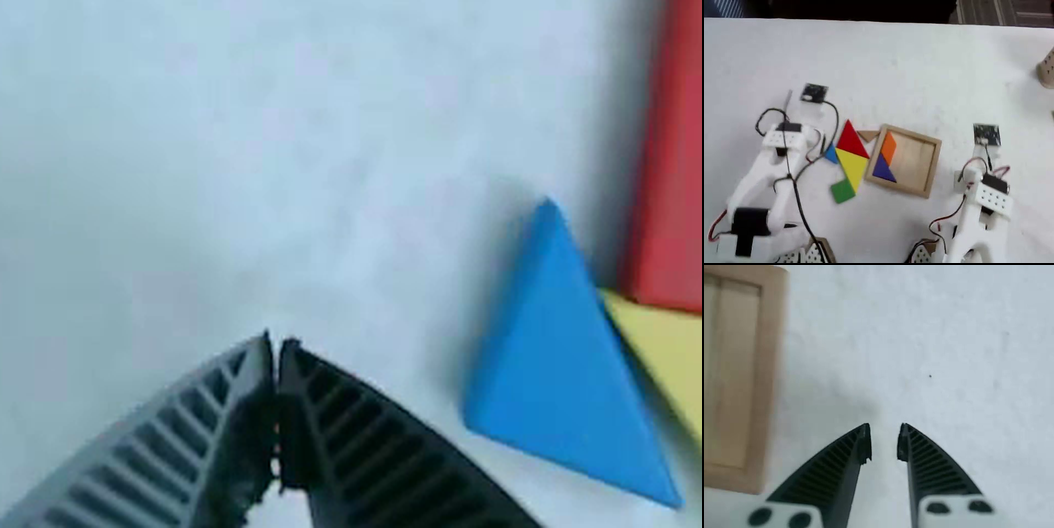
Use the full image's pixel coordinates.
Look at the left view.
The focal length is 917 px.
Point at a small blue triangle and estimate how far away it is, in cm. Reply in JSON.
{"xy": [556, 357], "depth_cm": 13.0}
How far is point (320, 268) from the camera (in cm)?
13.6
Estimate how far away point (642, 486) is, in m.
0.132
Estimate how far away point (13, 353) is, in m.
0.141
